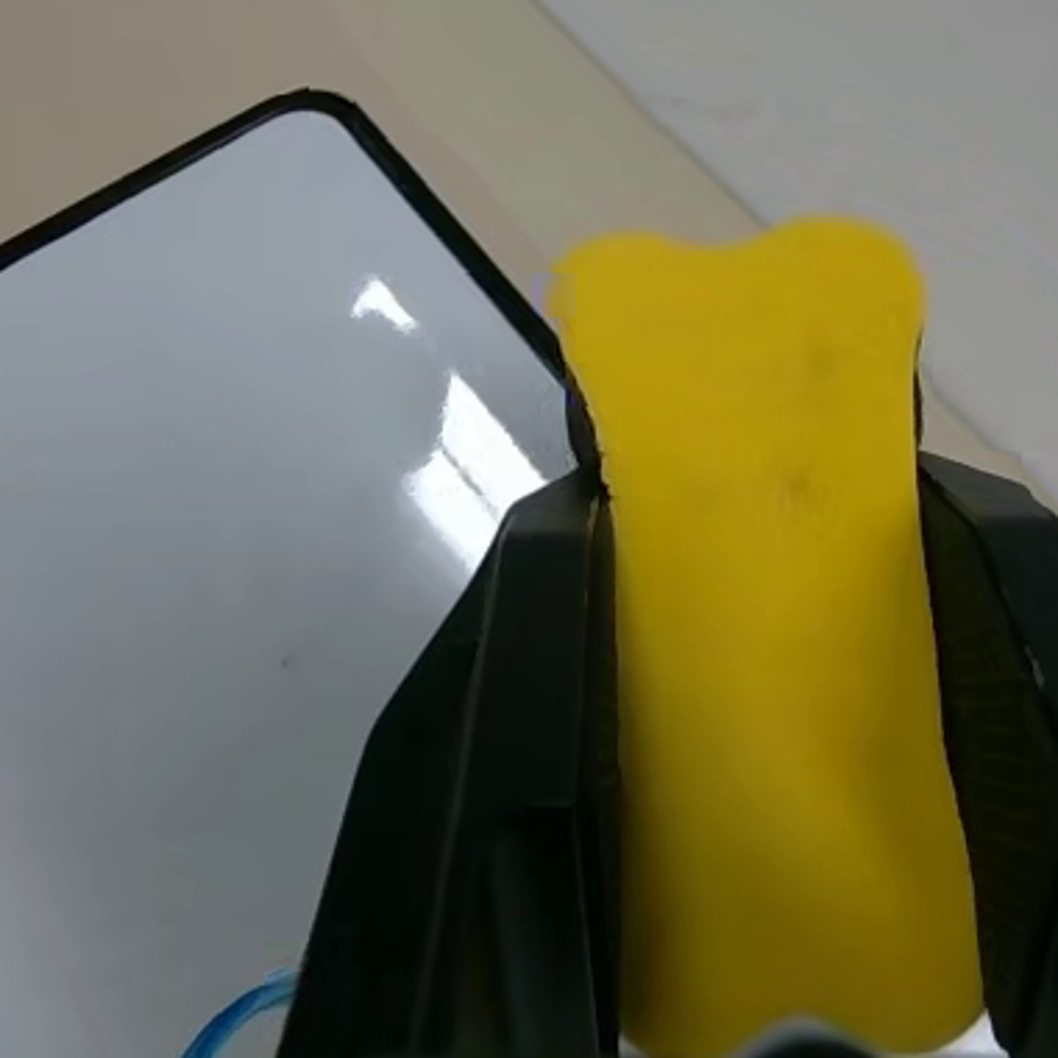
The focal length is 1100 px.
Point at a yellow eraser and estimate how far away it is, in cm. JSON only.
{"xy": [772, 630], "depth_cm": 8.5}
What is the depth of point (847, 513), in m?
0.09
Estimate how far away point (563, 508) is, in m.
0.09
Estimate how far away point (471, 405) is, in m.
0.16
